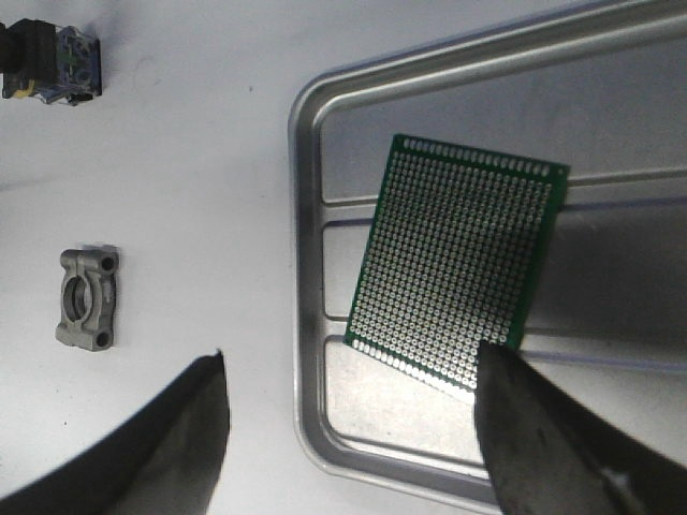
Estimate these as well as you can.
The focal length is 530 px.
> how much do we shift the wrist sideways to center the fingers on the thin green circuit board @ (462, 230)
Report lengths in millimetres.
Approximately 36 mm right.
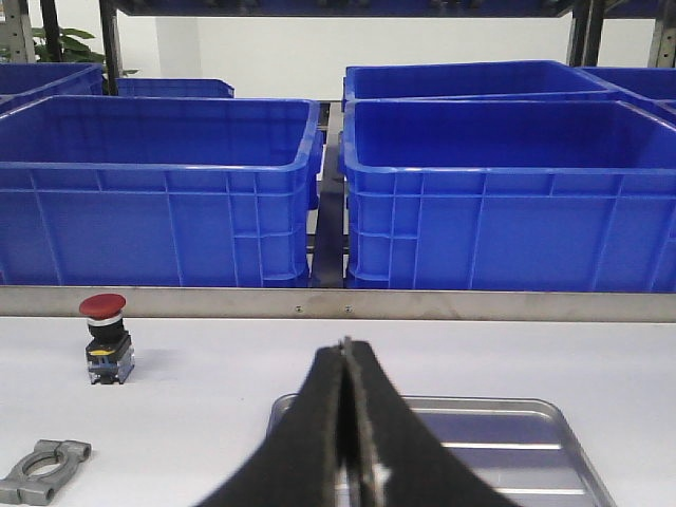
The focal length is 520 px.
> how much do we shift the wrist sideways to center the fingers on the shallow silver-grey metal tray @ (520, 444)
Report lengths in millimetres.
Approximately 135 mm right.
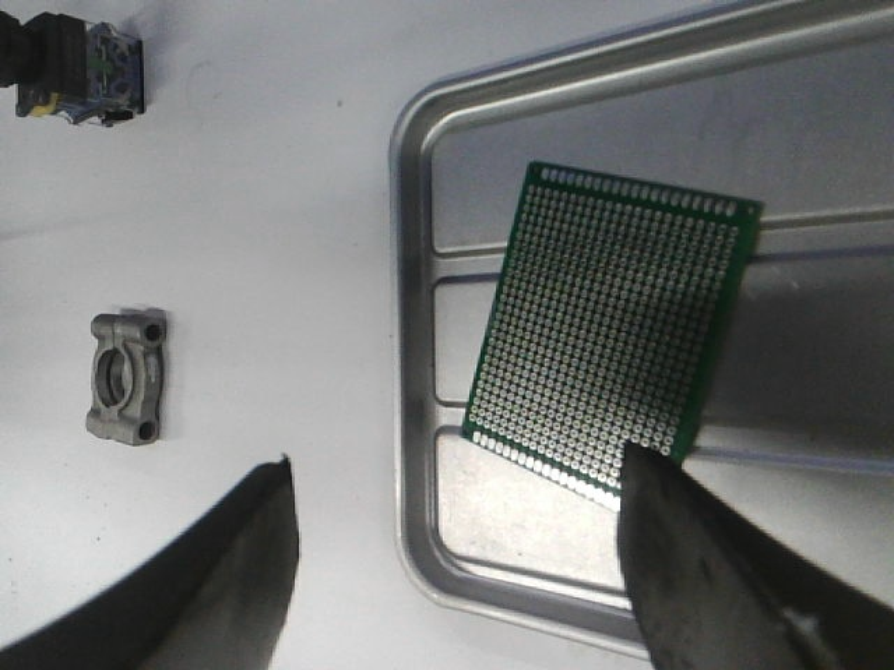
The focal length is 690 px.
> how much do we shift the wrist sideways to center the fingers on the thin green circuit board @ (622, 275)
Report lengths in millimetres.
Approximately 41 mm right.
